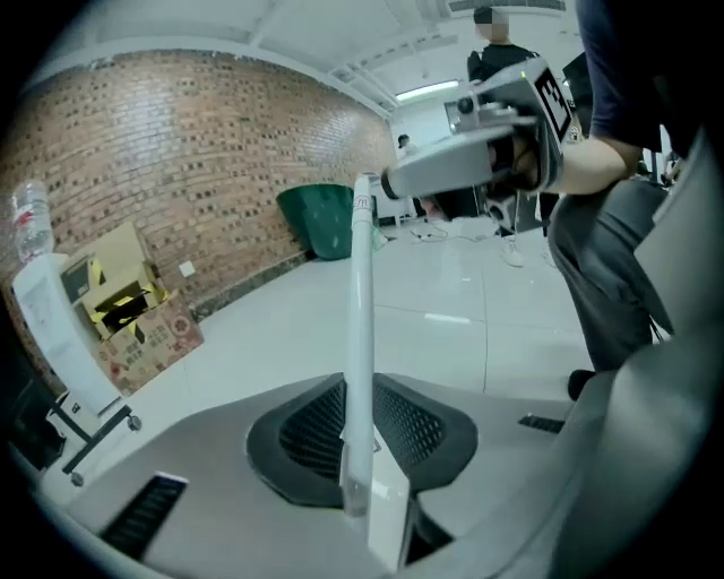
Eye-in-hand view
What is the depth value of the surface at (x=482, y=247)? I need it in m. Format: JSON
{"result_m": 1.191}
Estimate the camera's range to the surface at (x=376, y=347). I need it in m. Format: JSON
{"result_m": 0.554}
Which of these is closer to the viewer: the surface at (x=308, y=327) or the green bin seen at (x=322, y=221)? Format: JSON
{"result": "surface at (x=308, y=327)"}
